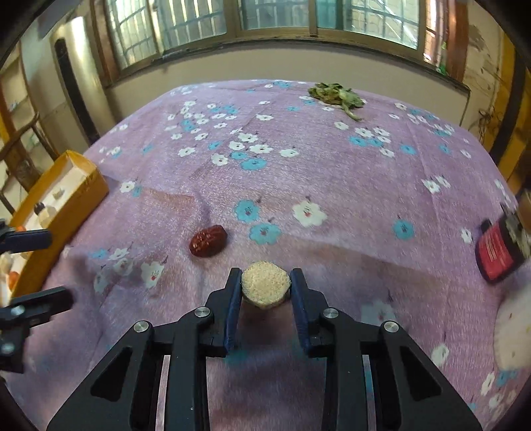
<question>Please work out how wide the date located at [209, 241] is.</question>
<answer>Approx. 0.8 inches.</answer>
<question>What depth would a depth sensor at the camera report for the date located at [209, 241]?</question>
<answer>Approx. 5.4 inches.</answer>
